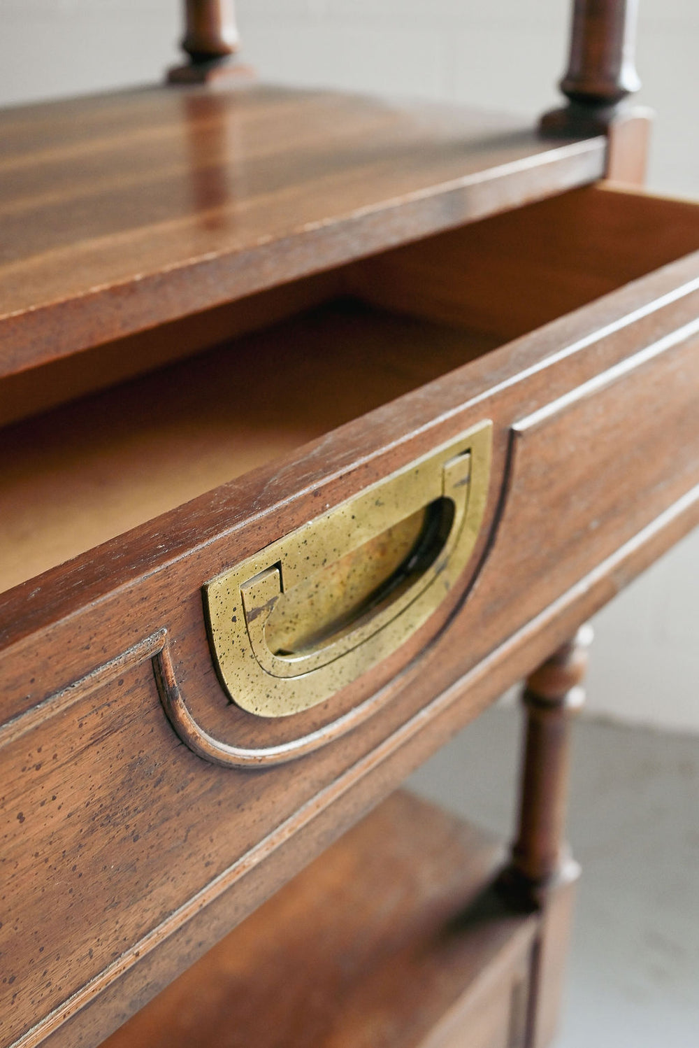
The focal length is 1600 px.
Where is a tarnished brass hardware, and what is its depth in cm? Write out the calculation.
Position in the image: (359, 574)
Endpoints: (225, 685), (491, 444)
Size in the image = sqrt((491 - 225)**2 + (685 - 444)**2) = 359 px
Physical size ~ 8.5 cm
Distance = focal length * physical size / size in the image = 1600 * 8.5 / 359 = 37.9 cm
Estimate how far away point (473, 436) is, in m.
0.386
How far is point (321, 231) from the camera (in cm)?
42.8
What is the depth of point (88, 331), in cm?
38.8
